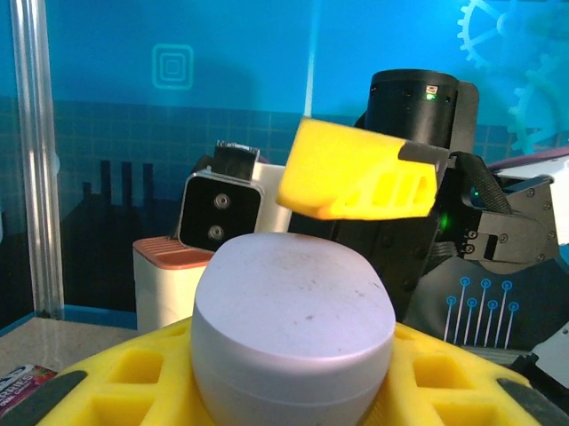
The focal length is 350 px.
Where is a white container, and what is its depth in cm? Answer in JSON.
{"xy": [293, 323], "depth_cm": 5.7}
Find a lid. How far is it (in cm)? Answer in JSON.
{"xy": [164, 252], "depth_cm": 44.2}
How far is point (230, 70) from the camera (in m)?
0.60
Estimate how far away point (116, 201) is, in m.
0.67
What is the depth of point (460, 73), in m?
0.57
